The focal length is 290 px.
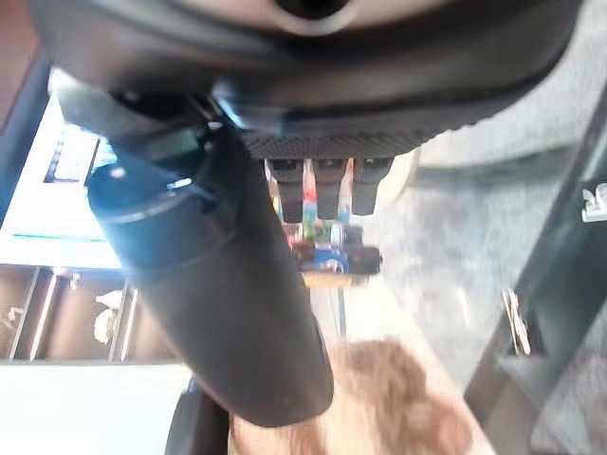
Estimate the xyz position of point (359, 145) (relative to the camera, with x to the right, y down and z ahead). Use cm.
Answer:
(1.4, -2.3, 7.1)

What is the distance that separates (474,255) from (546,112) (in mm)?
173

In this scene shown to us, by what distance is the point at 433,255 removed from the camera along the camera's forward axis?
1.456ft

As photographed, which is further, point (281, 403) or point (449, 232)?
point (449, 232)

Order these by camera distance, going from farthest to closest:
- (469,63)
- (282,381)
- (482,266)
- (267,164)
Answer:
(482,266)
(267,164)
(282,381)
(469,63)

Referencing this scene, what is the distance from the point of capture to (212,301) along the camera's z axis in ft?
0.200

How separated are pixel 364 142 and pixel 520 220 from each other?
31.9 centimetres

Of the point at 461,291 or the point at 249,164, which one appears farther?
the point at 461,291

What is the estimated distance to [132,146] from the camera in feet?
0.163

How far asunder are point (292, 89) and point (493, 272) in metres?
0.374

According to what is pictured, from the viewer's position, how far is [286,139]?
0.218ft

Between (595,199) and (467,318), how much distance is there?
0.196 meters

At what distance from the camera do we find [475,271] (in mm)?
364

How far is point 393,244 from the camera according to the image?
0.560 meters

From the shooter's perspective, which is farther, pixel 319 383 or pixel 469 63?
pixel 319 383

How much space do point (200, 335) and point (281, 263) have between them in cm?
2.5

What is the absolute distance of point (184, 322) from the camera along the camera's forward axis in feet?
0.208

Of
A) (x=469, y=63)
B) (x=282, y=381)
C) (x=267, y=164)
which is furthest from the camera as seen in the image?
(x=267, y=164)

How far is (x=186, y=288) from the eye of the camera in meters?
0.058

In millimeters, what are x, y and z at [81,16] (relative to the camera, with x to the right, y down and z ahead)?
(-31, -31, 39)

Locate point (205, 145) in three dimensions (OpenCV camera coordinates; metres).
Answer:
(-0.017, -0.017, 0.051)

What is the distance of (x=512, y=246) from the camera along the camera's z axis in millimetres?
311

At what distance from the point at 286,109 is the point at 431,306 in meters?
0.449
